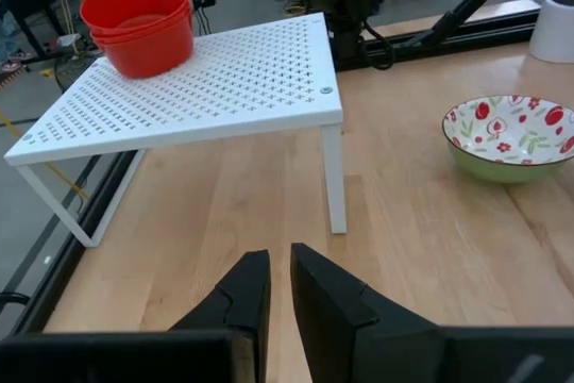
The left/right displacement of the top bowl at (512, 133) relative to the tool tip is twenty-nine centimetres to the right.
